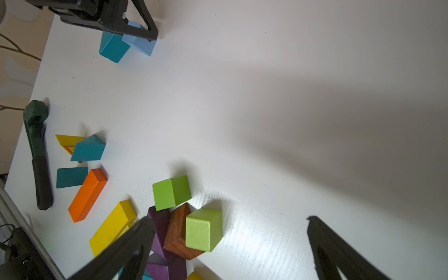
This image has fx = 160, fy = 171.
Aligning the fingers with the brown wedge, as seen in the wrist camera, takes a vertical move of 79 millimetres down.
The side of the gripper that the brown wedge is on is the left.
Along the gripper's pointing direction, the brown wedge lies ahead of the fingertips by 53 millimetres.
